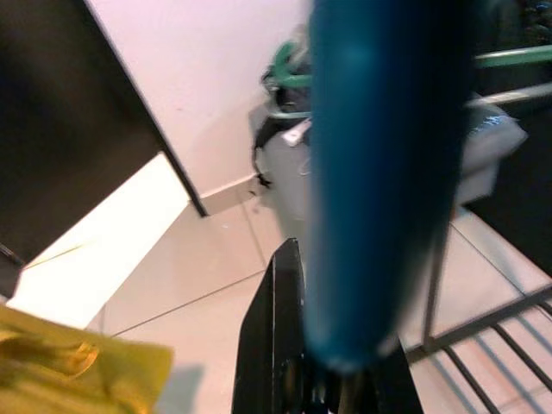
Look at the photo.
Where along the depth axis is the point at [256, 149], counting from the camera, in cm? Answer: 104.5 cm.
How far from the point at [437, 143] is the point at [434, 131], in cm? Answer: 0.3 cm.
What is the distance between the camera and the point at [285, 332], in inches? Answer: 3.0 in.
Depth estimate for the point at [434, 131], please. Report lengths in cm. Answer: 6.3 cm.
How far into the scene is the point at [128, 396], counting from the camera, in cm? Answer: 45.8 cm.
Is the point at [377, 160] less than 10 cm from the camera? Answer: Yep.
